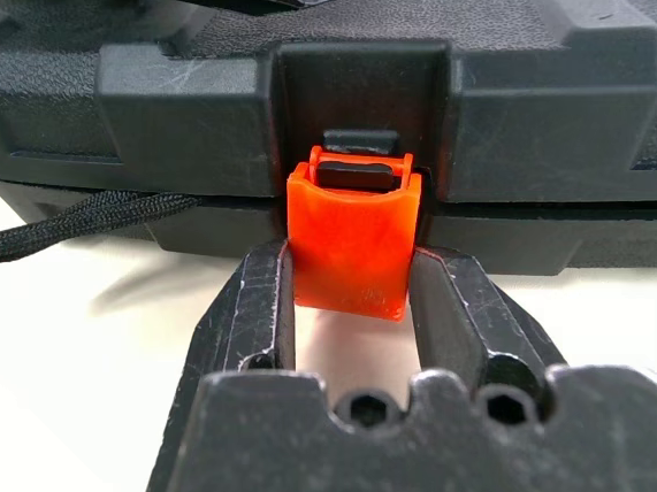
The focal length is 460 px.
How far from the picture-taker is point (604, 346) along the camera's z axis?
0.113m

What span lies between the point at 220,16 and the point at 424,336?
8.4 cm

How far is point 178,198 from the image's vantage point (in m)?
0.108

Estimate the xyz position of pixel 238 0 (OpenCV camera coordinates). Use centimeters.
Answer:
(-1.9, -5.2, 9.5)

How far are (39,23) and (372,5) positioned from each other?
8.0 centimetres

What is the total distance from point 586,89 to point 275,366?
0.072 metres

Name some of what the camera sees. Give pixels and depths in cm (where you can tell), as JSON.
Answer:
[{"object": "black cord", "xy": [76, 220]}, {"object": "orange latch", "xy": [352, 236], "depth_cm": 9.5}]

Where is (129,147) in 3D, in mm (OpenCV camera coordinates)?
(-44, -22, 99)

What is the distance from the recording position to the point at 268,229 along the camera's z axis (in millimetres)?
114

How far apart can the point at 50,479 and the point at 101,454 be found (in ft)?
0.043

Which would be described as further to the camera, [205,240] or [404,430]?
[205,240]

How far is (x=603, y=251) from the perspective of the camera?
0.372 feet

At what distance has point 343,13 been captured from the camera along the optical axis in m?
0.098

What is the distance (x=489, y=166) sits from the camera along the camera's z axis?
92 mm

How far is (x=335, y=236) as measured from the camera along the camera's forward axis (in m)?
0.096

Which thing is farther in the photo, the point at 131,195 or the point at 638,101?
the point at 131,195

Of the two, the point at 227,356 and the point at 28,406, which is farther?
the point at 28,406

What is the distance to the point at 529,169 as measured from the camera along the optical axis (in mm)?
92
